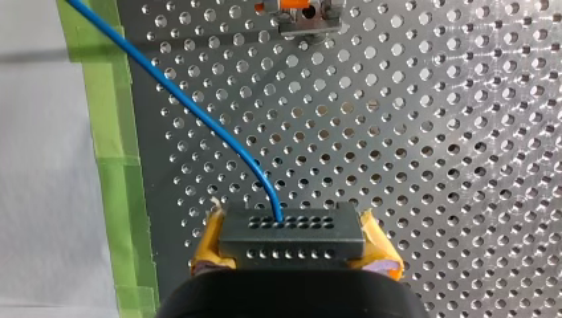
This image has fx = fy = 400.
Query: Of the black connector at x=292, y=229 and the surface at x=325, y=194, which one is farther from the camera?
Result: the surface at x=325, y=194
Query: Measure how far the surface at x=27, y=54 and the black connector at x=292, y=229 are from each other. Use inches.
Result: about 13.0 inches
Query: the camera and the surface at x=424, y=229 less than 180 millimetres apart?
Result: no
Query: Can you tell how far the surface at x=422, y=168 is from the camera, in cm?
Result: about 32.3 centimetres
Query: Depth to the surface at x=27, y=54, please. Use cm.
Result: about 33.7 centimetres
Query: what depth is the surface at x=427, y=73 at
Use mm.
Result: about 307 millimetres
